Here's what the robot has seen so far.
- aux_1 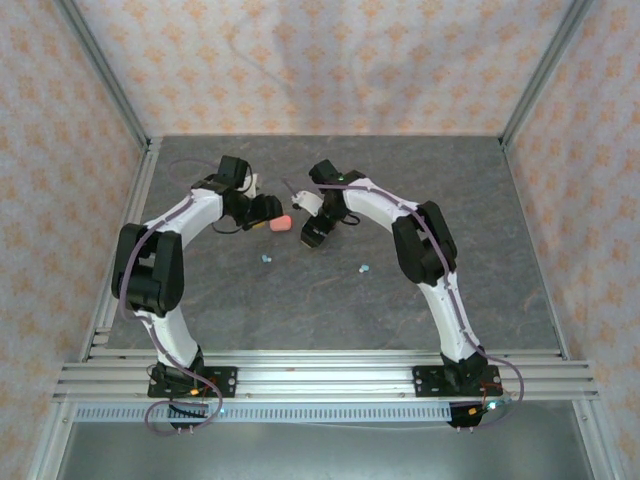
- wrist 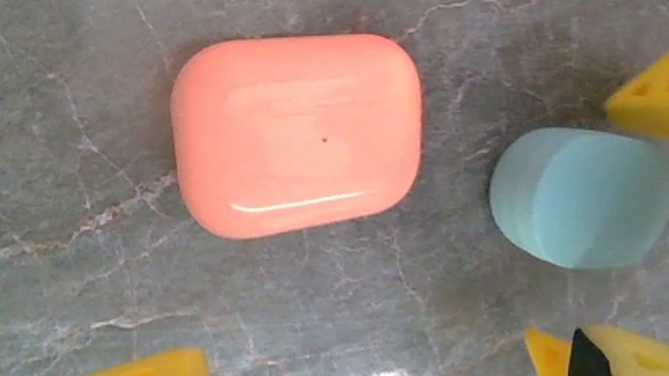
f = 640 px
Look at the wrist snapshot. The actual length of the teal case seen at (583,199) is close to 0.058 m.
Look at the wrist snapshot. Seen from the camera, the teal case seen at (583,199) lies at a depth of 0.183 m.
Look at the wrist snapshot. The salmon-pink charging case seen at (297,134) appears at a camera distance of 0.141 m.
